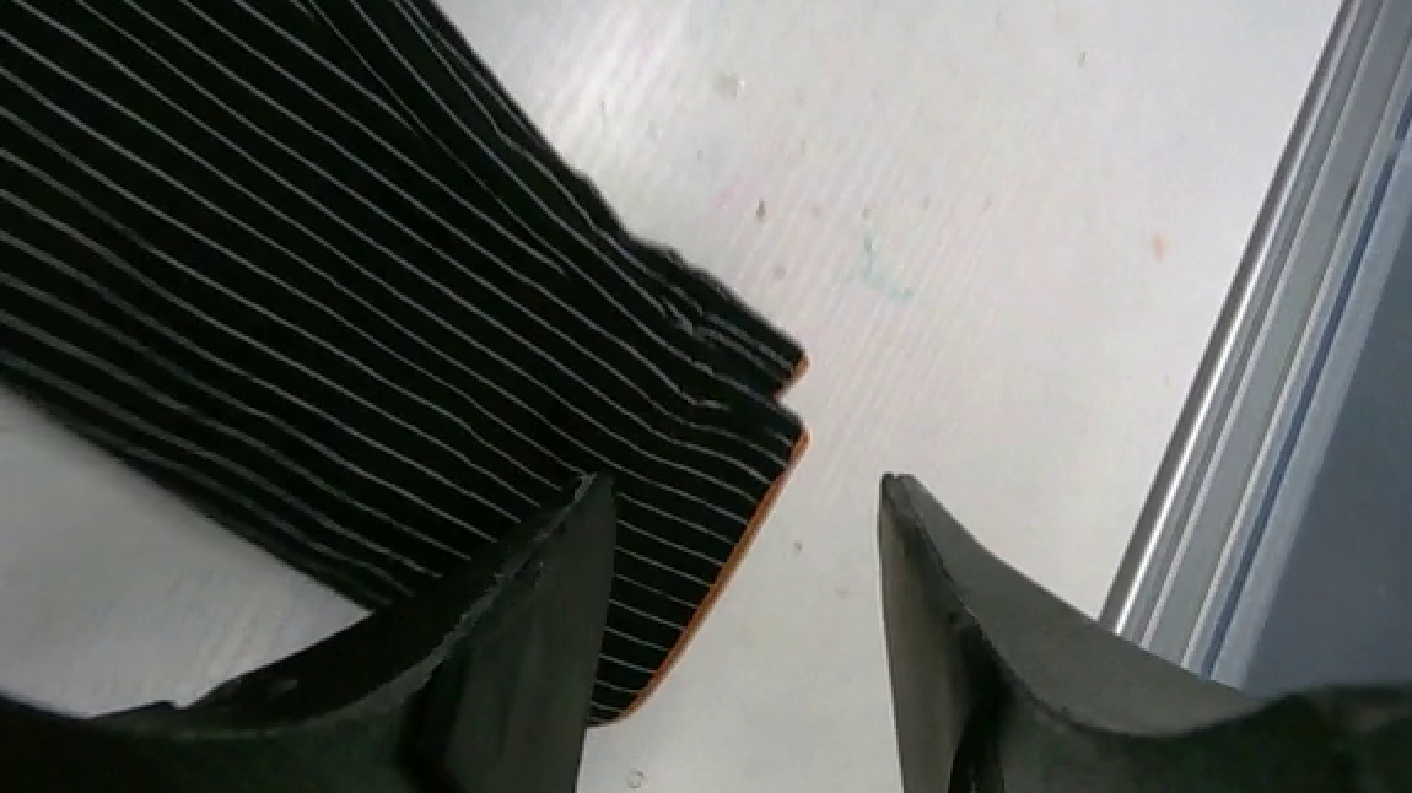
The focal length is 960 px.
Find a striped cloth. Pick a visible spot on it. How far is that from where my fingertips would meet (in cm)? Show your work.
Where the fingertips would meet: pixel (748, 492), depth ≈ 14.8 cm
Striped cloth: pixel (313, 283), depth ≈ 16.7 cm
Forward = object depth − fingertip depth = 16.7 − 14.8 = 1.9 cm
Right of the fingertips ≈ -7.8 cm
Down from the fingertips ≈ -3.3 cm
Total distance = √(forward² + right² + down²) = √(1.9² + (-7.8)² + (-3.3)²) = 8.7 cm
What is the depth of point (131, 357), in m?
0.15
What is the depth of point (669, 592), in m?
0.22
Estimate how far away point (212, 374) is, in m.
0.16
